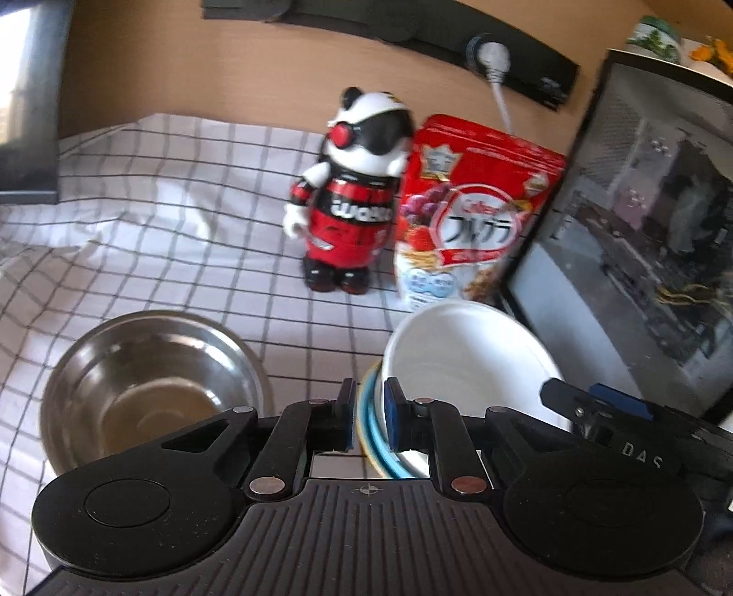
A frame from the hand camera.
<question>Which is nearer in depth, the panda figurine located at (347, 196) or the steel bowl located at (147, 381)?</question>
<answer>The steel bowl is closer.</answer>
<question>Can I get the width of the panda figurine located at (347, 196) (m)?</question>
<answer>Probably around 0.109 m.</answer>
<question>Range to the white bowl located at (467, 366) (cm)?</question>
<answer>Somewhere near 28.4 cm.</answer>
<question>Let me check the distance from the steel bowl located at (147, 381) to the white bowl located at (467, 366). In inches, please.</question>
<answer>10.8 in</answer>
